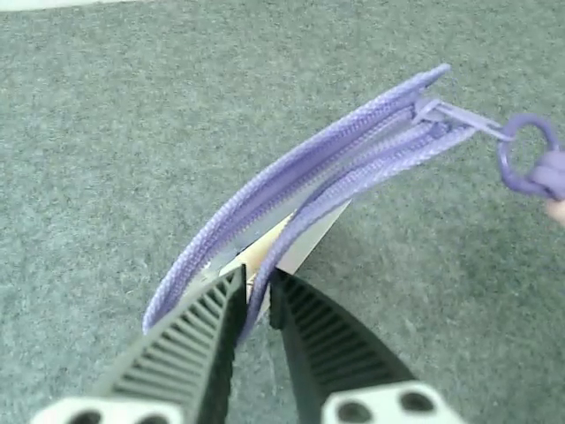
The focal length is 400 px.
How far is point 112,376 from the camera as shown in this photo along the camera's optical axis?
8.3cm

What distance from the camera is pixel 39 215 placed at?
262 millimetres

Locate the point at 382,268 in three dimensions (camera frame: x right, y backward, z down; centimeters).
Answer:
(8.0, -30.0, 4.4)

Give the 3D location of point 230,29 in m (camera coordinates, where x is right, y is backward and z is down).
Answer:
(-0.036, -0.322, -0.144)

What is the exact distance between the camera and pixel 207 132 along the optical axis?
298mm

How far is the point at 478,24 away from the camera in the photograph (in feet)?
1.218

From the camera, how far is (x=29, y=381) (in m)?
0.234

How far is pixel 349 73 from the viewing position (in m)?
0.333

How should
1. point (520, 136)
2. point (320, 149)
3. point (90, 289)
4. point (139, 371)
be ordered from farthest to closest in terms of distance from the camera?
1. point (520, 136)
2. point (90, 289)
3. point (320, 149)
4. point (139, 371)

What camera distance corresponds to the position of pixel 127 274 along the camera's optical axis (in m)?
0.262

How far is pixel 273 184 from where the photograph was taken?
12.3 centimetres

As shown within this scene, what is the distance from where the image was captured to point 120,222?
0.269 m

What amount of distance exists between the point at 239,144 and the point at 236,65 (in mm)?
66

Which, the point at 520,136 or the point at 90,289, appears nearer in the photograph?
the point at 90,289

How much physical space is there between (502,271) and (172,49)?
0.310m

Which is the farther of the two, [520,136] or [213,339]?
[520,136]

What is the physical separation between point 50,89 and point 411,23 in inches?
11.79

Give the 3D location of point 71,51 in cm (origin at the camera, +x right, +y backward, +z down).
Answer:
(-14.9, -29.5, -11.5)

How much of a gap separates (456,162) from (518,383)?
0.171m

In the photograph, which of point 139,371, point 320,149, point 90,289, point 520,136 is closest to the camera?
point 139,371

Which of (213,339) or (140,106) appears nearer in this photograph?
(213,339)

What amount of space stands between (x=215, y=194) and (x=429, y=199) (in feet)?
0.556

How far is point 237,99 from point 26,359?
0.727 feet
